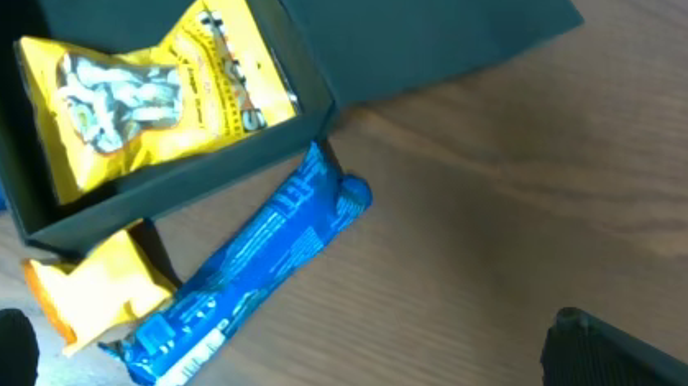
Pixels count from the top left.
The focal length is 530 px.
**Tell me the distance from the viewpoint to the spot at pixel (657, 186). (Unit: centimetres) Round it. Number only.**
42

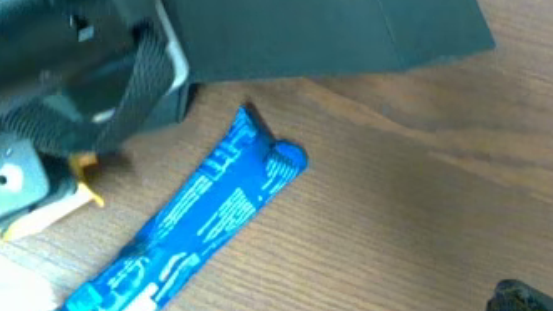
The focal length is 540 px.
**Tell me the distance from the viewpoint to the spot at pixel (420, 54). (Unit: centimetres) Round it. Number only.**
41

